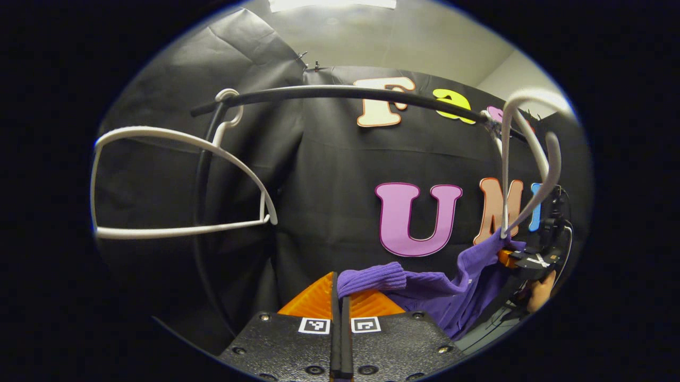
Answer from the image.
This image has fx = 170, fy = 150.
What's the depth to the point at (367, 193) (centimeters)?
54.0
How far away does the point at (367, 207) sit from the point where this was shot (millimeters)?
536
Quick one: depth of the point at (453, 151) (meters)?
0.510
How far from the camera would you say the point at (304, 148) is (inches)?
21.9
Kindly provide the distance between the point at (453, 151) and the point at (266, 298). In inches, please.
35.1
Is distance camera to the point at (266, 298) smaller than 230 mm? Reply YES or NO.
NO
